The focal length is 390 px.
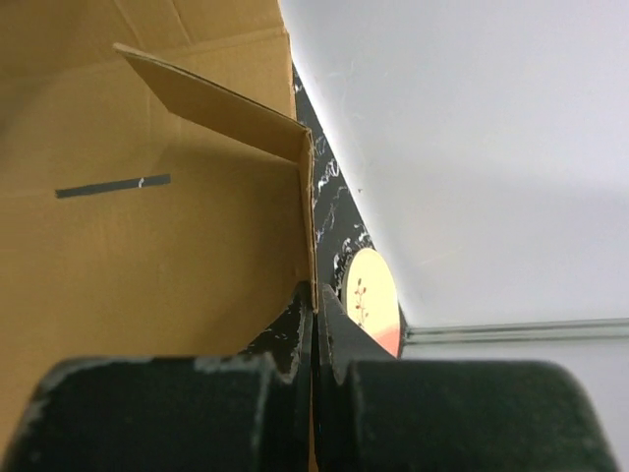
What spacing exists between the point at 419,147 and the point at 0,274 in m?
0.55

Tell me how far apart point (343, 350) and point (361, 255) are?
0.54 m

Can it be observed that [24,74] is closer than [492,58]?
Yes

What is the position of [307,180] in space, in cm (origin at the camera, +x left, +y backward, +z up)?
(0.5, -15.9, 2.5)

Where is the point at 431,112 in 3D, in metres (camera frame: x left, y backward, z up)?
(-0.165, -0.559, 0.186)

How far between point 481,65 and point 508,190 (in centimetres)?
19.4

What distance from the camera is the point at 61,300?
0.16 metres

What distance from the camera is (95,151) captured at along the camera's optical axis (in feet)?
0.56

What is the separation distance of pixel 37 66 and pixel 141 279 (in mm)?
109

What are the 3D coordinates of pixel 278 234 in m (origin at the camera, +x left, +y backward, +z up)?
(0.017, -0.168, 0.003)

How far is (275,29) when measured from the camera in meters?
0.17

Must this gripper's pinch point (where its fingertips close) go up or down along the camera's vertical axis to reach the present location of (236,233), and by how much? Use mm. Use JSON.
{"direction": "up", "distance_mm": 22}

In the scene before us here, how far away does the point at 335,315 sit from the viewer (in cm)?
10.7

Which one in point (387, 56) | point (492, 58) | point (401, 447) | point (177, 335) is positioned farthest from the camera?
point (387, 56)

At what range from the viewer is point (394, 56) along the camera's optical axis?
530mm

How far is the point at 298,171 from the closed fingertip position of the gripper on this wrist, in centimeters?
5.4

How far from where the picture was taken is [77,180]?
168mm

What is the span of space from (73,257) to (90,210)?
21 mm

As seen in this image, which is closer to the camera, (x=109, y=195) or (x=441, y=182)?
(x=109, y=195)

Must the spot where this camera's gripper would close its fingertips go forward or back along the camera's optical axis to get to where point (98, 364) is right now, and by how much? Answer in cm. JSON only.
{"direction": "back", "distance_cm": 11.6}

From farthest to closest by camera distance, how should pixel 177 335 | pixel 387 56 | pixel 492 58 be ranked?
1. pixel 387 56
2. pixel 492 58
3. pixel 177 335

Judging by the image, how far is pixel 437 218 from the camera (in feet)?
2.18

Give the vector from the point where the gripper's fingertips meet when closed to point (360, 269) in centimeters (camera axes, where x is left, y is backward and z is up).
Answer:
(-6.8, -46.1, -2.7)

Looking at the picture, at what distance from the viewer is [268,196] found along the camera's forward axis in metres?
0.17

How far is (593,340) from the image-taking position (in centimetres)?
66.4

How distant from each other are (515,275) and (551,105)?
303 millimetres

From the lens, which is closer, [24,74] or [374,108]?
[24,74]
